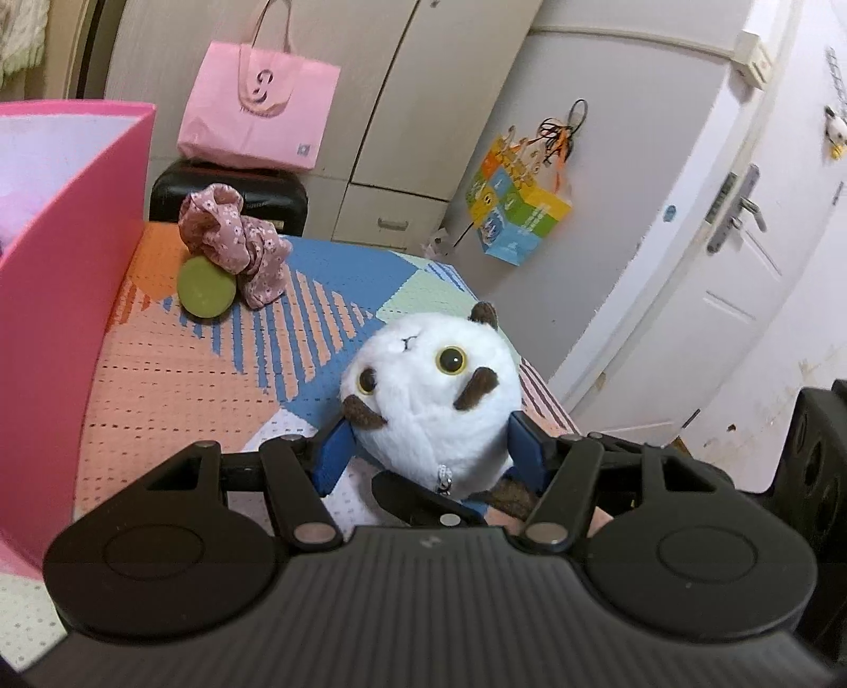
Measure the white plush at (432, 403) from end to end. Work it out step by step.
Real span ≈ 6.2 cm
Edge pixels: (340, 389), (508, 416)
Span in the image = √((508 − 340)² + (416 − 389)²) = 170 px
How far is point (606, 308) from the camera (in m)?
0.728
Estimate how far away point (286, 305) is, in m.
0.272
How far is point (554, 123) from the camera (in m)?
0.789
